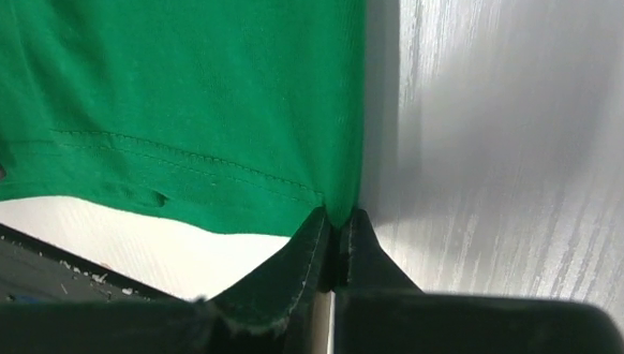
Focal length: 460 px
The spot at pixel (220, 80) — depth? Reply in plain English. Measured from the camera, the spot at pixel (220, 80) is 14.3 centimetres away.
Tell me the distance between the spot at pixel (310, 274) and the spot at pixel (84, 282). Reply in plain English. In the real scene, the spot at pixel (310, 274) and the spot at pixel (84, 282) are separated by 24.6 centimetres, point to point.
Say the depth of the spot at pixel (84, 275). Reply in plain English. Measured from the camera, the spot at pixel (84, 275) is 28.4 centimetres away.
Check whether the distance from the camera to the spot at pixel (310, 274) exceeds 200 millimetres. no
